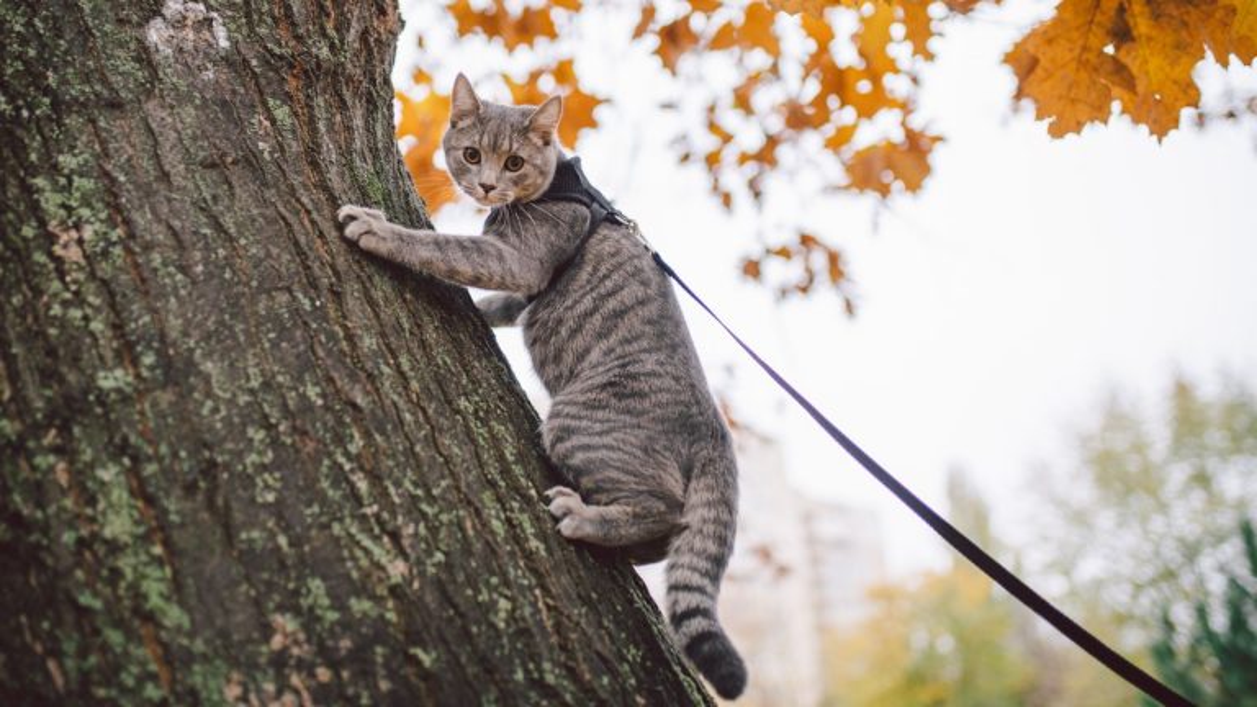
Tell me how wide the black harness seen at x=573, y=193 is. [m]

0.125 meters

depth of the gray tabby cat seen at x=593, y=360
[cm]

The camera is 78.1 centimeters from the gray tabby cat seen at x=593, y=360.

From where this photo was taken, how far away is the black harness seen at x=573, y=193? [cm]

It's about 88.0 centimeters away.

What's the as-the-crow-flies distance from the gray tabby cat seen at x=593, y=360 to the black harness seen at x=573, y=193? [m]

That's roughly 0.182 meters.

